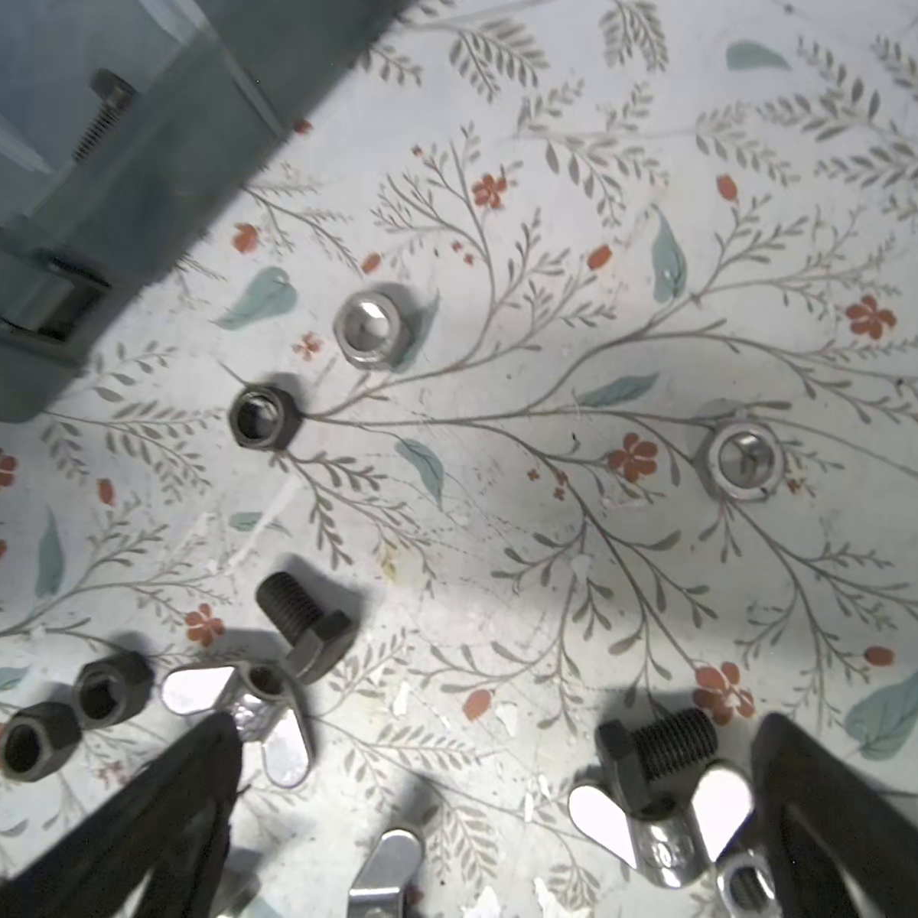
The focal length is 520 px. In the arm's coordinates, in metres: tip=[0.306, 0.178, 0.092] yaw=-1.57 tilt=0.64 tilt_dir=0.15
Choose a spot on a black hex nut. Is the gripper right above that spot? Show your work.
Black hex nut: pixel (113, 683)
Going straight down, the gripper lands at: (519, 648)
Error right in the image ~ -0.147 m
Error up in the image ~ -0.014 m
Image right, in the arm's axes = (cos(yaw), sin(yaw)) = (cos(-1.57), sin(-1.57)) = (0.001, -1.000)
Image up, in the arm's axes = (-sin(yaw), cos(yaw)) = (1.000, 0.001)
Move = error right * image right + error up * image up = -0.147 * (0.001, -1.000) + (-0.014) * (1.000, 0.001) = (-0.014, 0.147) m
New position = tip + move = (0.306, 0.178) + (-0.014, 0.147) = (0.292, 0.325) m
Length of the move = sqrt((-0.014)**2 + 0.147**2) = 0.148 m
Lined up (within 0.02 m)? 0.148 >= 0.02, so no
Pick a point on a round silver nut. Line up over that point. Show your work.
Round silver nut: pixel (373, 333)
Going straight down, the gripper lands at: (519, 648)
Error right in the image ~ -0.052 m
Error up in the image ~ 0.105 m
Image right, in the arm's axes = (cos(yaw), sin(yaw)) = (cos(-1.57), sin(-1.57)) = (0.001, -1.000)
Image up, in the arm's axes = (-sin(yaw), cos(yaw)) = (1.000, 0.001)
Move = error right * image right + error up * image up = -0.052 * (0.001, -1.000) + 0.105 * (1.000, 0.001) = (0.105, 0.052) m
New position = tip + move = (0.306, 0.178) + (0.105, 0.052) = (0.411, 0.230) m
Length of the move = sqrt(0.105**2 + 0.052**2) = 0.117 m
Lined up before the move (within 0.02 m)? 0.117 >= 0.02, so no
